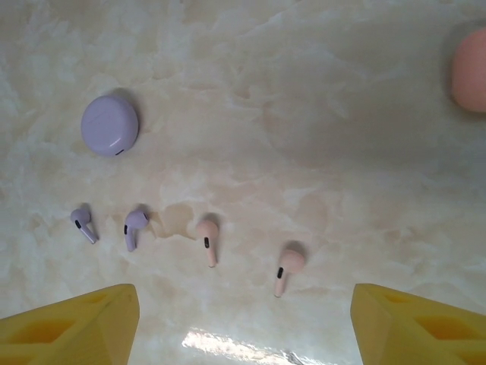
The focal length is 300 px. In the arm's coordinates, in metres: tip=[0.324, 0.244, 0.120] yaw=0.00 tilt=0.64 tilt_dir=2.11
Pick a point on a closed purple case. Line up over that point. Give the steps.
Closed purple case: pixel (111, 125)
Spot straight below the gripper: (302, 253)
Offset right in the picture ≈ -0.142 m
Offset up in the picture ≈ 0.092 m
Picture right, in the arm's axes = (cos(yaw), sin(yaw)) = (cos(0.00), sin(0.00)) = (1.000, 0.000)
Picture up, in the arm's axes = (-sin(yaw), cos(yaw)) = (0.000, 1.000)
Move = offset right · picture right + offset up · picture up = -0.142 · (1.000, 0.000) + 0.092 · (0.000, 1.000) = (-0.142, 0.092) m
Goal = tip + move = (0.324, 0.244) + (-0.142, 0.092) = (0.182, 0.336) m
Distance to move = √((-0.142)² + 0.092²) = 0.169 m
Lined up before moving (within 0.02 m)? 0.169 ≥ 0.02, so no
